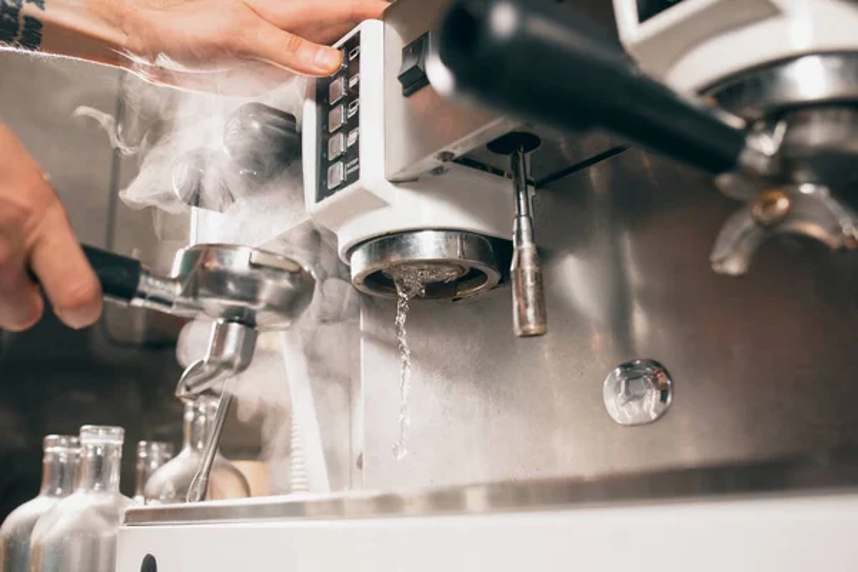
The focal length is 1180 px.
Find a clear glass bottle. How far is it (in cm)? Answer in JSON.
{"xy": [190, 462], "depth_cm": 96.6}
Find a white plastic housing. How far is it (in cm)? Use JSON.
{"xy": [386, 198], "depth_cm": 59.4}
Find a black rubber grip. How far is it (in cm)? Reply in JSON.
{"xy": [115, 273], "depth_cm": 56.8}
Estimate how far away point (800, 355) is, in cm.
51.9
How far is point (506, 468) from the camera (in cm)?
63.0
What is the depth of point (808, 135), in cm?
43.0
